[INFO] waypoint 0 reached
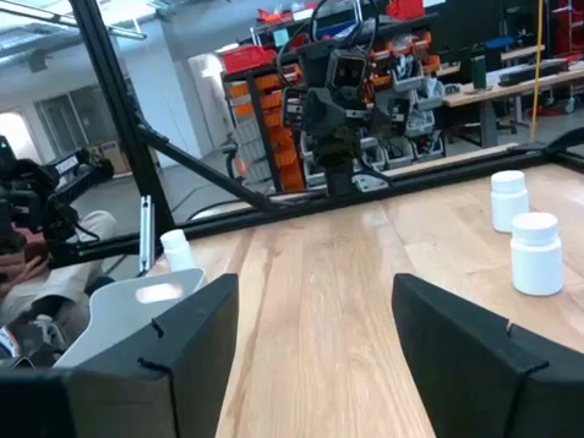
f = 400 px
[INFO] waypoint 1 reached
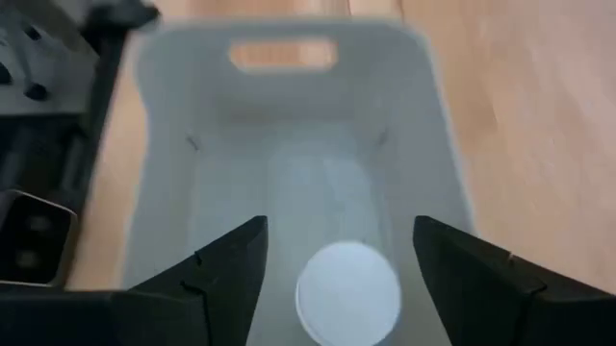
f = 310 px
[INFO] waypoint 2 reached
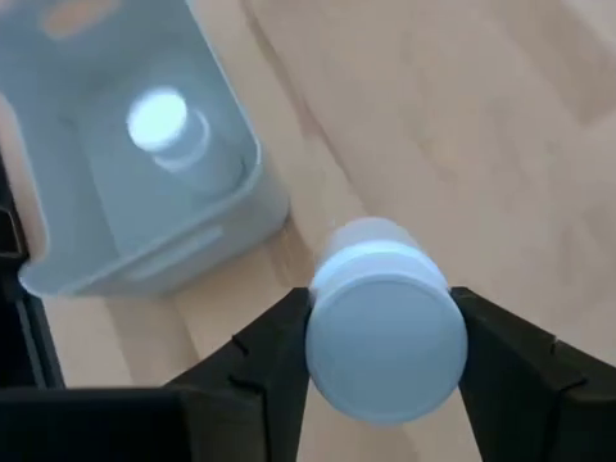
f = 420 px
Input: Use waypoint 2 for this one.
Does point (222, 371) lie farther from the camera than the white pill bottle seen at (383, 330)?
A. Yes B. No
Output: B
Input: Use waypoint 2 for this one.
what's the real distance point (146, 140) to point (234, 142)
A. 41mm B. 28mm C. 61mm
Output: C
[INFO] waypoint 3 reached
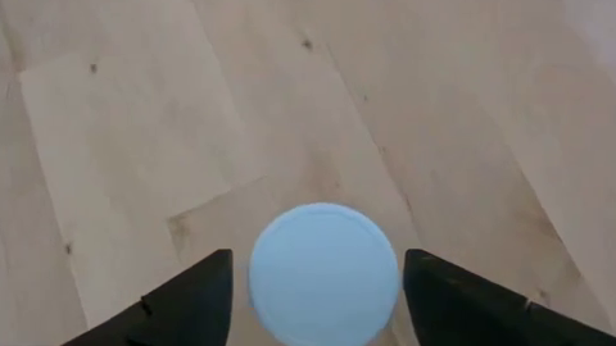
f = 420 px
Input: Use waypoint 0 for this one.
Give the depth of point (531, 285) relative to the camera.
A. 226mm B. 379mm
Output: B
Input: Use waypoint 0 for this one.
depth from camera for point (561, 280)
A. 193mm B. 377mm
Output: B
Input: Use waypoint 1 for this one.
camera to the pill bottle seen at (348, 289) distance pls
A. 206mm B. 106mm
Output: B
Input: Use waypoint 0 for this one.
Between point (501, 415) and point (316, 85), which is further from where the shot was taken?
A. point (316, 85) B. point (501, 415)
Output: A
